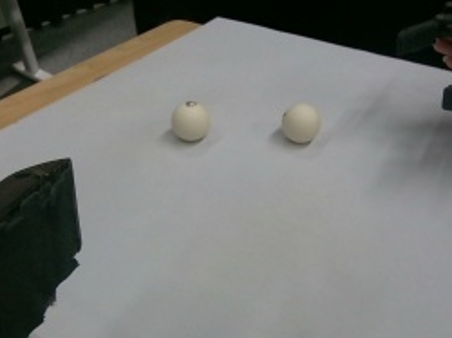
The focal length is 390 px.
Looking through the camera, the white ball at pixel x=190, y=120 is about 39 centimeters away.
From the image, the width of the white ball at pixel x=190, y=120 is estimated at 4 centimeters.
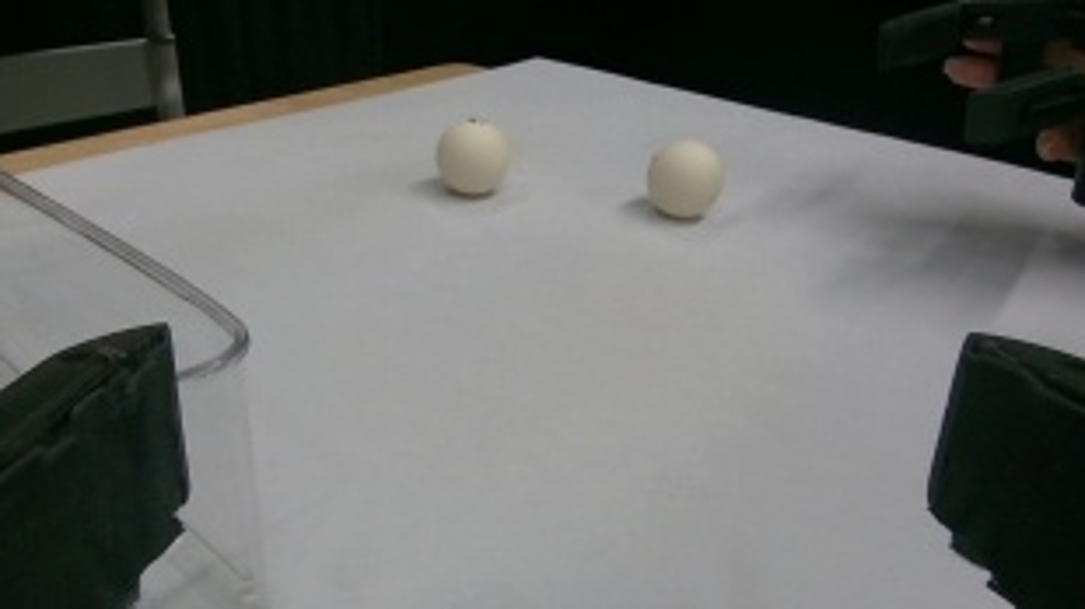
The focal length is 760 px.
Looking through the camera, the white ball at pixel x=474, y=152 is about 40 centimeters away.
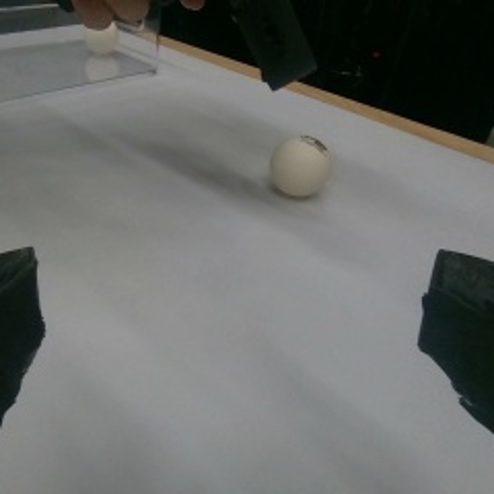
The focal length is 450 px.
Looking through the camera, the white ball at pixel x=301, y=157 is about 28 centimeters away.
